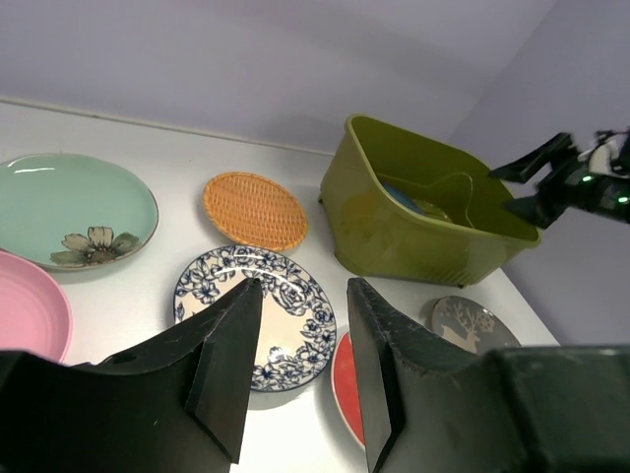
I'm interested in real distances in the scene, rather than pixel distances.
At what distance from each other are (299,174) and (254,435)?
0.50 meters

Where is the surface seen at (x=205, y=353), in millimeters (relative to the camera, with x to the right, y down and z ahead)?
(-23, 23, 79)

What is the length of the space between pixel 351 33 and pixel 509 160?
48.0 centimetres

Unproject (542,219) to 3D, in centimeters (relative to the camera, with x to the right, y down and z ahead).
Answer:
(35.2, -3.6, 59.8)

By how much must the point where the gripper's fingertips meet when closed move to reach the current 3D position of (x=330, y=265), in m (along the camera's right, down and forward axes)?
(0.027, 0.022, 0.486)

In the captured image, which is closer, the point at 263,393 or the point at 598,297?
the point at 263,393

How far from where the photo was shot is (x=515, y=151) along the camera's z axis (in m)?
0.90

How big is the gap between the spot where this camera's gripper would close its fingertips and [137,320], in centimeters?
34.7

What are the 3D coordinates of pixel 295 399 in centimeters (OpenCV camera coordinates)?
(-2.6, 18.6, 45.4)

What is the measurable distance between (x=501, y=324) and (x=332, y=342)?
38.9 centimetres

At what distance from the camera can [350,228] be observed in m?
0.61

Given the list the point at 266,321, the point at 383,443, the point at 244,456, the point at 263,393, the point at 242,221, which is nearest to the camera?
the point at 383,443

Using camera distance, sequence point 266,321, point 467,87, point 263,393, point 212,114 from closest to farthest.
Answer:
1. point 263,393
2. point 266,321
3. point 212,114
4. point 467,87

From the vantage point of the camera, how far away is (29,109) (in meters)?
0.56

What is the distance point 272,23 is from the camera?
0.64 meters

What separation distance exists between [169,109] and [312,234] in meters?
0.34

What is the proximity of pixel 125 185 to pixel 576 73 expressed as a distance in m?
0.88

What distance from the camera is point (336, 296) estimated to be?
23.44 inches

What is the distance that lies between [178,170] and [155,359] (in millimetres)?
600

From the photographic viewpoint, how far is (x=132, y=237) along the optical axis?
486 mm

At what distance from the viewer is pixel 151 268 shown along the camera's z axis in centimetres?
47.9

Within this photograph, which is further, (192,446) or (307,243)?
(307,243)

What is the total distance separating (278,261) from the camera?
0.57m

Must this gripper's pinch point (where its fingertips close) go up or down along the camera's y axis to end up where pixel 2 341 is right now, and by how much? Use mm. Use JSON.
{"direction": "down", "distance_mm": 76}

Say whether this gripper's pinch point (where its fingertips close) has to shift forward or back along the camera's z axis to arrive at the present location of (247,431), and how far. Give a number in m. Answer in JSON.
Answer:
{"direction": "forward", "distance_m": 0.257}

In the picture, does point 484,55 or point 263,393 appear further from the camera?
point 484,55

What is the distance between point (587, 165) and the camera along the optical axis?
0.54 metres
